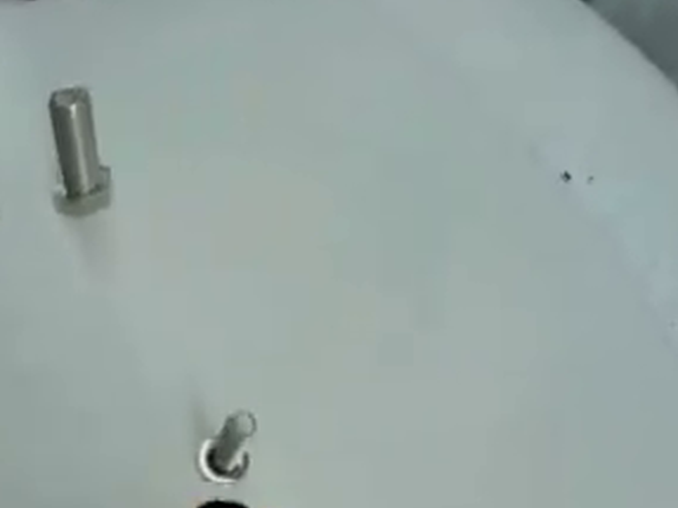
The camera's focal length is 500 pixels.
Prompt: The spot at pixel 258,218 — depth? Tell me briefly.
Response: Close to 26.2 centimeters.

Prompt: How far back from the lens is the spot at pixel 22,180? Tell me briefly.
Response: The camera is 23.4 centimeters from the spot at pixel 22,180.

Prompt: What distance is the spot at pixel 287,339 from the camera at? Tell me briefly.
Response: Depth: 22.6 centimeters.

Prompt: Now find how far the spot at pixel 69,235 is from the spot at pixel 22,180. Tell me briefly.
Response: Estimated: 5.2 centimeters.

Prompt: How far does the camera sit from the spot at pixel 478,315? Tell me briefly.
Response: Estimated at 27.0 centimeters.

